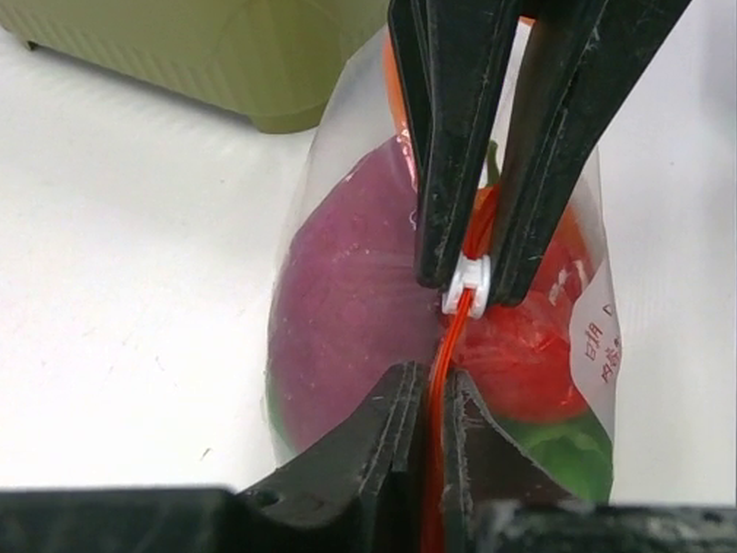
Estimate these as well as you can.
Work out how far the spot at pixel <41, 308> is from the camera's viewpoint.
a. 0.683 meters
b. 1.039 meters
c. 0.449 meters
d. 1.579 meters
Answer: c
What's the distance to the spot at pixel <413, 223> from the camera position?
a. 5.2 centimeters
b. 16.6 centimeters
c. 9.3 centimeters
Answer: b
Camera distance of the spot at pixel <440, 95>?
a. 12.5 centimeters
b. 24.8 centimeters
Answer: a
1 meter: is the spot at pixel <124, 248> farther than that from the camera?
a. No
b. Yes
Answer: a
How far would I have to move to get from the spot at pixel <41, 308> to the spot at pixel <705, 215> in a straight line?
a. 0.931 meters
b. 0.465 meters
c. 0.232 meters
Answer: b
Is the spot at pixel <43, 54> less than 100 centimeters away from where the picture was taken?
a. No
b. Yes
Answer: b
